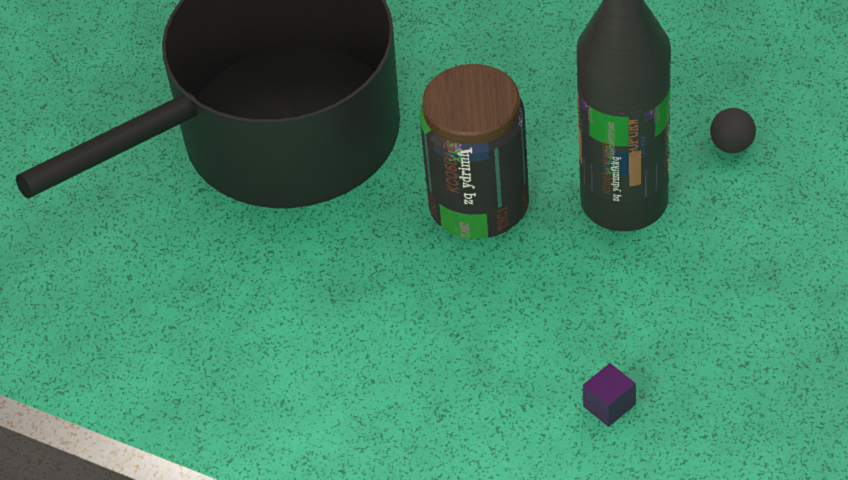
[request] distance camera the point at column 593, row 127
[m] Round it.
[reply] 2.0
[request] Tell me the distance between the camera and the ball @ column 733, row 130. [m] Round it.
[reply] 2.1
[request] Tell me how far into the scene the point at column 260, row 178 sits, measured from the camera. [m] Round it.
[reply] 2.1
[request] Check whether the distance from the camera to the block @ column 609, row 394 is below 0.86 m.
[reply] no
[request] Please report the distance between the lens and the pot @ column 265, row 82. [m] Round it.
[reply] 2.2
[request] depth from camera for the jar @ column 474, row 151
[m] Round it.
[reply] 2.0
